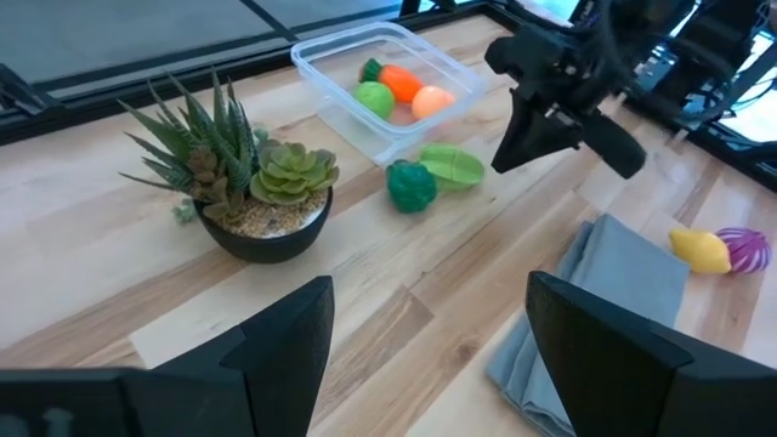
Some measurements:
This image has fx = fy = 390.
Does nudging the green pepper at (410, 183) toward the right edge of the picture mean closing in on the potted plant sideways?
No
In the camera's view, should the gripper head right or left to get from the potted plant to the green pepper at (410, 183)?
Right
